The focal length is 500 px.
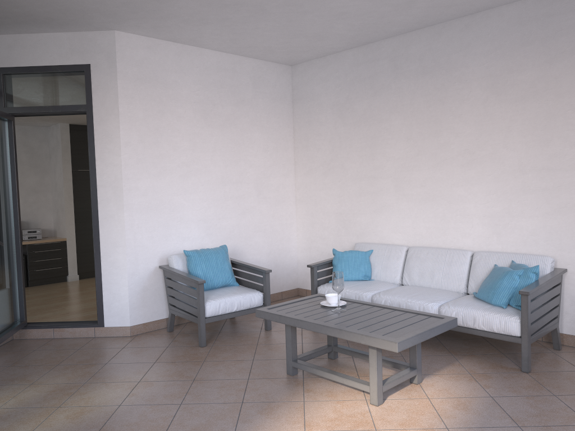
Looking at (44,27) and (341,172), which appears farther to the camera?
(341,172)

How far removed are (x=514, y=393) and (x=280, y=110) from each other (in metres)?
4.08

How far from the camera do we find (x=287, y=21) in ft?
14.9

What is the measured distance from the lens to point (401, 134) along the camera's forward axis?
16.8ft

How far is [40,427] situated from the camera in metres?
2.97

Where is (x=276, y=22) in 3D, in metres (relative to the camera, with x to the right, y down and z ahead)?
(-0.10, -1.77, 4.56)

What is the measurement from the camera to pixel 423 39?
4885 millimetres

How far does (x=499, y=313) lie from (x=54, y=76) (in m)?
4.41

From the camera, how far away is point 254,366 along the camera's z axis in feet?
12.7

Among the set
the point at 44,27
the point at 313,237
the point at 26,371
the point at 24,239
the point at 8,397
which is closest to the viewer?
the point at 8,397

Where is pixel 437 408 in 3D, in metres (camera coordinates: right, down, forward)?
(0.92, 1.18, 3.05)

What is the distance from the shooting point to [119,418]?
3051mm

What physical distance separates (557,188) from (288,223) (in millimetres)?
3092

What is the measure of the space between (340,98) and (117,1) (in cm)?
264

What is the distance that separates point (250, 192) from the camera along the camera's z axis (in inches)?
228

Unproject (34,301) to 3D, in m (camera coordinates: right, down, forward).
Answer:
(-3.56, 1.21, 7.01)

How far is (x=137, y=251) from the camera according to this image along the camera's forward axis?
484 centimetres

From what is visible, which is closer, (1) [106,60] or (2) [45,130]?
(1) [106,60]

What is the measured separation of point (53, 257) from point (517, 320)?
7.34m

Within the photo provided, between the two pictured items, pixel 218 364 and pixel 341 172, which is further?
pixel 341 172

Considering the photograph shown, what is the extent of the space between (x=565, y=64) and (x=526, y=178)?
95 centimetres

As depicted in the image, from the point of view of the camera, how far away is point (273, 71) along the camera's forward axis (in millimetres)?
6009

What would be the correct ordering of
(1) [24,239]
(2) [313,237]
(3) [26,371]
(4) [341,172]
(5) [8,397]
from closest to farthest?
(5) [8,397], (3) [26,371], (4) [341,172], (2) [313,237], (1) [24,239]
